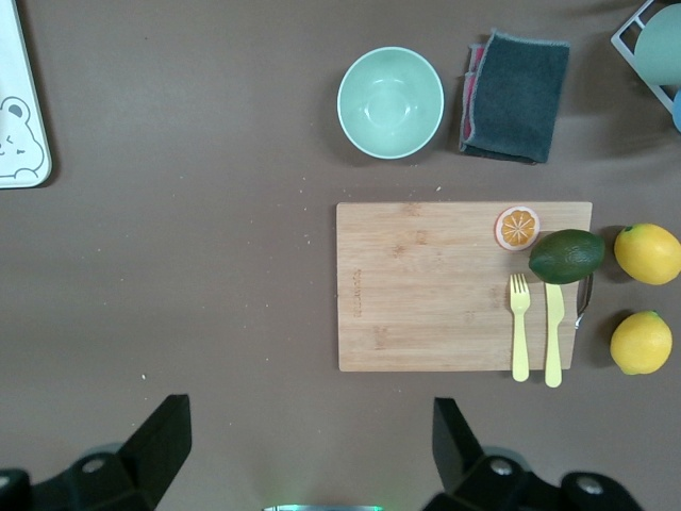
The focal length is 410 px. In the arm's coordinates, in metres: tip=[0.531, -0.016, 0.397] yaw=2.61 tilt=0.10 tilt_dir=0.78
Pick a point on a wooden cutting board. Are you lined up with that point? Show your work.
Wooden cutting board: pixel (424, 270)
Where the gripper would land: (339, 240)
Error right in the picture ≈ 0.112 m
Error up in the picture ≈ -0.042 m
Picture right, in the arm's axes = (cos(yaw), sin(yaw)) = (cos(2.61), sin(2.61)) = (-0.862, 0.507)
Picture up, in the arm's axes = (-sin(yaw), cos(yaw)) = (-0.507, -0.862)
Move = error right × picture right + error up × picture up = 0.112 × (-0.862, 0.507) + (-0.042) × (-0.507, -0.862) = (-0.075, 0.093) m
Goal = tip + move = (0.531, -0.016) + (-0.075, 0.093) = (0.456, 0.077) m
Length of the move = √((-0.075)² + 0.093²) = 0.119 m
Lined up (within 0.02 m)? 0.119 ≥ 0.02, so no
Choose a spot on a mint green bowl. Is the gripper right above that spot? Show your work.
Mint green bowl: pixel (391, 98)
Where the gripper would land: (339, 240)
Error right in the picture ≈ 0.065 m
Error up in the picture ≈ 0.175 m
Picture right, in the arm's axes = (cos(yaw), sin(yaw)) = (cos(2.61), sin(2.61)) = (-0.862, 0.507)
Picture up, in the arm's axes = (-sin(yaw), cos(yaw)) = (-0.507, -0.862)
Move = error right × picture right + error up × picture up = 0.065 × (-0.862, 0.507) + 0.175 × (-0.507, -0.862) = (-0.145, -0.118) m
Goal = tip + move = (0.531, -0.016) + (-0.145, -0.118) = (0.386, -0.134) m
Length of the move = √((-0.145)² + (-0.118)²) = 0.187 m
Lined up (within 0.02 m)? 0.187 ≥ 0.02, so no
